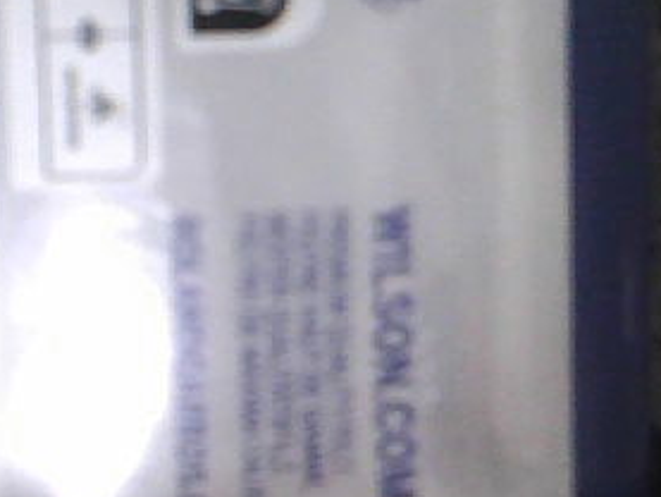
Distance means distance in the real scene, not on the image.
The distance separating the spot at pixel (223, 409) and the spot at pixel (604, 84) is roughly 3 centimeters.
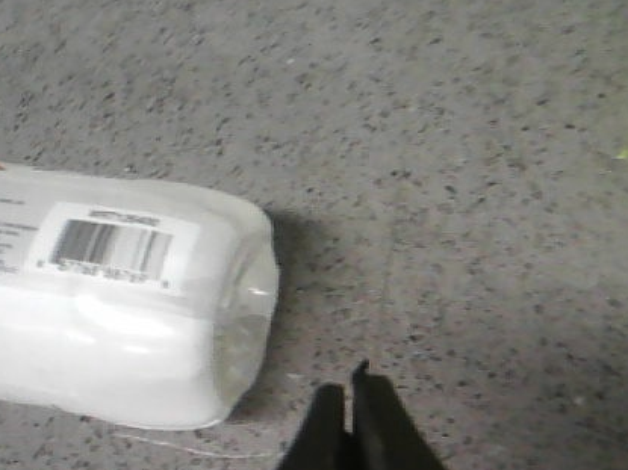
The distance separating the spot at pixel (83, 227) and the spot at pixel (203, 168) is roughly 9 centimeters.
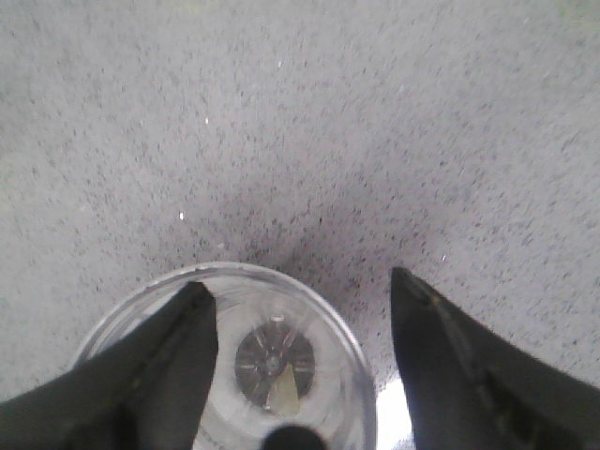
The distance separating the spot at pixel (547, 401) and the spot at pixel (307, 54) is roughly 33 centimeters.
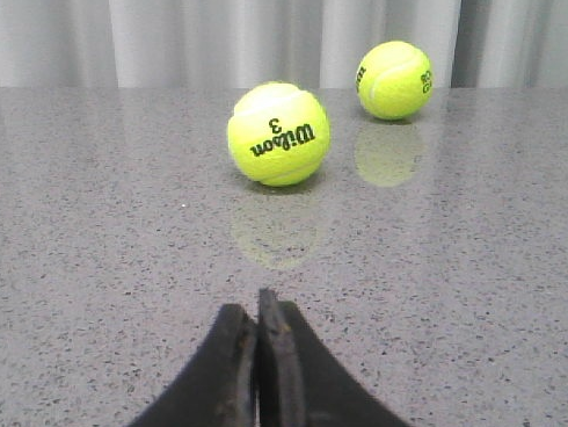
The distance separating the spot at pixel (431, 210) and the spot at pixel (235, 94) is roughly 32 centimeters.
